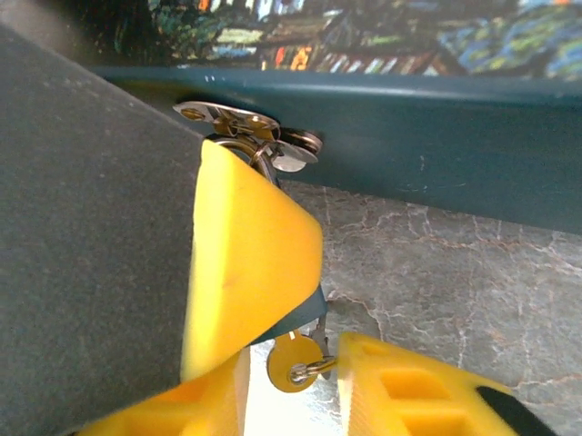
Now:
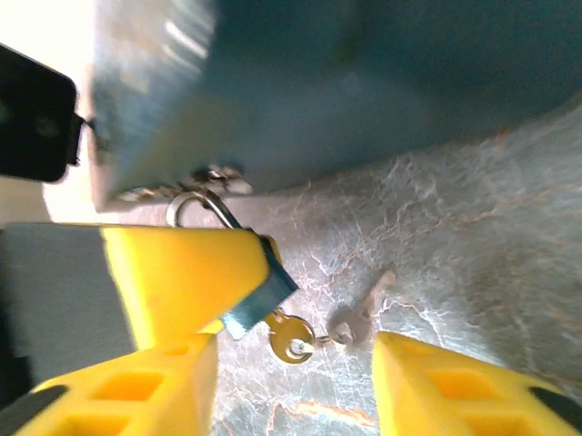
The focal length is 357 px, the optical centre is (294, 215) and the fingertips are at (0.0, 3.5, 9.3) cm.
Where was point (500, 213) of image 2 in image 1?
[476, 248]
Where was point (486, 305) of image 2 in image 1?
[438, 315]
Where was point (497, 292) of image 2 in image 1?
[452, 307]
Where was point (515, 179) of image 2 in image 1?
[496, 227]
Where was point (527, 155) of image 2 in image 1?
[512, 214]
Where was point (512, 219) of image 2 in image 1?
[484, 255]
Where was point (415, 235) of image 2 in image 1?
[390, 242]
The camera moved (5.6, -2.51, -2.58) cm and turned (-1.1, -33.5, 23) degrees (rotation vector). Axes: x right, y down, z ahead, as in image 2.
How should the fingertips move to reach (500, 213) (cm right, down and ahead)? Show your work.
Match in image 1: (476, 248)
Lens distortion: small
With the camera's turn undone = (476, 248) rotated by (1.1, 33.5, -23) degrees = (912, 66)
Parallax in x = 912 − 500 = 412 px
Pixels from centre = 912 − 294 = 618 px
Depth = (focal length × move right − pixels from centre × move ahead) ÷ parallax = (357 × 5.6 − 618 × (-2.58)) ÷ 412 = (1999.2 − (-1594.44)) ÷ 412 = 3593.64 ÷ 412 = 8.7 cm
Right of the camera = (x − centre x) × depth ÷ focal length = (500 − 294) × 8.7 ÷ 357 = 5.0 cm
Down from the camera = (y − centre y) × depth ÷ focal length = (213 − 215) × 8.7 ÷ 357 = 0.0 cm
Offset = (right, down, depth) − fingertips = (5.0, 0.0, 8.7) − (0.0, 3.5, 9.3) = (5.0, -3.5, -0.6) cm
Between the fingers? no
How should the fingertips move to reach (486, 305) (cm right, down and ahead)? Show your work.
Match in image 1: (438, 315)
Lens distortion: small
With the camera's turn undone = (438, 315) rotated by (1.1, 33.5, -23) degrees = (864, 204)
Parallax in x = 864 − 486 = 378 px
Pixels from centre = 864 − 294 = 570 px
Depth = (focal length × move right − pixels from centre × move ahead) ÷ parallax = (357 × 5.6 − 570 × (-2.58)) ÷ 378 = (1999.2 − (-1470.6)) ÷ 378 = 3469.8 ÷ 378 = 9.2 cm
Right of the camera = (x − centre x) × depth ÷ focal length = (486 − 294) × 9.2 ÷ 357 = 4.9 cm
Down from the camera = (y − centre y) × depth ÷ focal length = (305 − 215) × 9.2 ÷ 357 = 2.3 cm
Offset = (right, down, depth) − fingertips = (4.9, 2.3, 9.2) − (0.0, 3.5, 9.3) = (4.9, -1.2, -0.1) cm
Between the fingers? maybe
